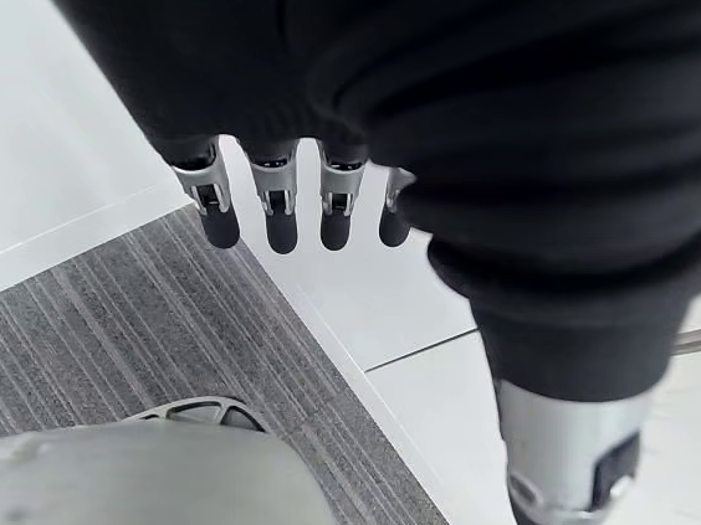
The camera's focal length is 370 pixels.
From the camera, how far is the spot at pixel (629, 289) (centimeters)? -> Roughly 5.0 centimeters.
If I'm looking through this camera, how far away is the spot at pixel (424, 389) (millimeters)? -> Maybe 494 millimeters.
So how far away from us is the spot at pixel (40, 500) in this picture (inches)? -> Its depth is about 5.9 inches.
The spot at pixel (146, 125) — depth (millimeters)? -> 90 millimeters or so.
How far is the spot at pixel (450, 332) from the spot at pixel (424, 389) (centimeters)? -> Roughly 14.3 centimeters in a straight line.
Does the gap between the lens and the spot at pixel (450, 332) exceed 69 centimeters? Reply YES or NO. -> NO
